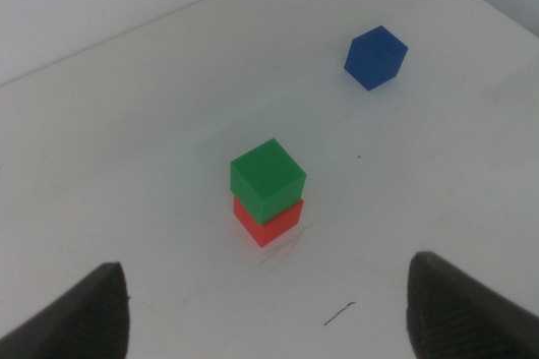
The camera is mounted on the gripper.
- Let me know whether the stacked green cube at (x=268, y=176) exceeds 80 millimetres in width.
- No.
